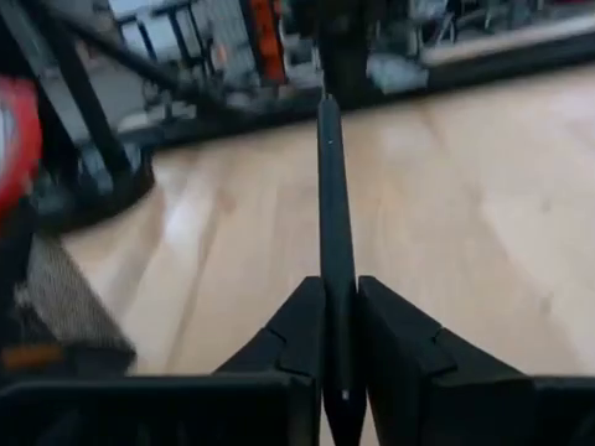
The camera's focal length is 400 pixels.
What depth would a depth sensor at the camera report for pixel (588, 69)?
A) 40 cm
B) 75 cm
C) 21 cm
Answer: A
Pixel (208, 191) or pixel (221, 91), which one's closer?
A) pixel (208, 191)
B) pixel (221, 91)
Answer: A
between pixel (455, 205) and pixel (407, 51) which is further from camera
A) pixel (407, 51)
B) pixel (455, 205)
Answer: A
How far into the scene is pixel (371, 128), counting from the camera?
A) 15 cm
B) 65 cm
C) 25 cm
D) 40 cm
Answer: D
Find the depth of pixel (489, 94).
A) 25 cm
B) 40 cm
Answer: B
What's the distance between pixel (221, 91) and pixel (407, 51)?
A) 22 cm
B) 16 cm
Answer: A
